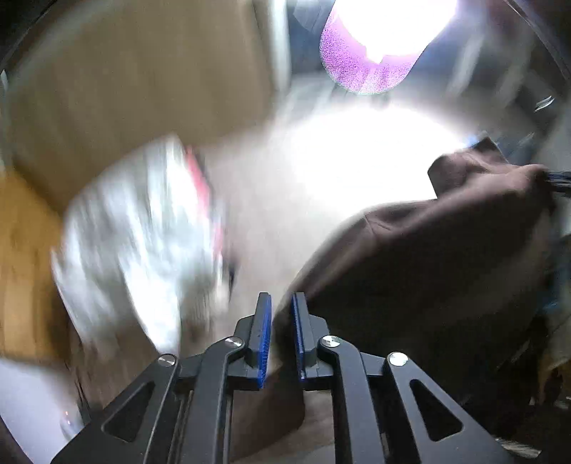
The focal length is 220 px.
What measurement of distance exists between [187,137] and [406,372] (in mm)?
444

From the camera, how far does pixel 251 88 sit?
32.8 centimetres

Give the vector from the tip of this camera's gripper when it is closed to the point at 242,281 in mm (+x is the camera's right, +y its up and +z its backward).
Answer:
(-56, -20, -156)

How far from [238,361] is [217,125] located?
1.332ft

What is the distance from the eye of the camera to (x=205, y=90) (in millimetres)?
301

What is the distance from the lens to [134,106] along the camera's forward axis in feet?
0.87

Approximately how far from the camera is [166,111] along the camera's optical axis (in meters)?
0.30

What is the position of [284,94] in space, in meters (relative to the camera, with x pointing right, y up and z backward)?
(0.000, 0.357, -0.454)

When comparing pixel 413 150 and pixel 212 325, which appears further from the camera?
pixel 413 150

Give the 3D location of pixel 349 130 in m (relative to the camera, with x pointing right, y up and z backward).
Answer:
(0.142, 0.241, -0.422)

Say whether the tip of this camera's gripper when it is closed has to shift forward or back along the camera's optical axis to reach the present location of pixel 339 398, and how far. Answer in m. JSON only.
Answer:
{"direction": "back", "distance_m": 0.081}

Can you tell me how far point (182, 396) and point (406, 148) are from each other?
1.697 feet

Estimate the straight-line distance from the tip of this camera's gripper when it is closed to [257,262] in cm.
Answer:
17.1

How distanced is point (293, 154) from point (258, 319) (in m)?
0.36

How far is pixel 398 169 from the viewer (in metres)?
0.36

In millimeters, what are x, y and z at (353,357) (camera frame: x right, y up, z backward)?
(23, -39, -64)

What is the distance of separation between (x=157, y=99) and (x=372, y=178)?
0.41 m

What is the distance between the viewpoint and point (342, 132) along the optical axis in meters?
0.42

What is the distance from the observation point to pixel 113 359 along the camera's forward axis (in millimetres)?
221

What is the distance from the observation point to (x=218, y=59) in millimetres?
264

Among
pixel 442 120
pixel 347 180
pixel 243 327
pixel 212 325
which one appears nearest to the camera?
pixel 243 327

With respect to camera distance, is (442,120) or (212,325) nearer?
(212,325)

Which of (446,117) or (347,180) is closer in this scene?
(347,180)

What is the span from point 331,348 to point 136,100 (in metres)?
0.43

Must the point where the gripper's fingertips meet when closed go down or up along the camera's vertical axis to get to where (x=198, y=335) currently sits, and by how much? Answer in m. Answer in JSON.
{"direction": "down", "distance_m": 0.088}

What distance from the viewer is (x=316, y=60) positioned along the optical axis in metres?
0.43

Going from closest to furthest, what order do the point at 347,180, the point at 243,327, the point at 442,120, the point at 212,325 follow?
the point at 243,327 → the point at 212,325 → the point at 347,180 → the point at 442,120
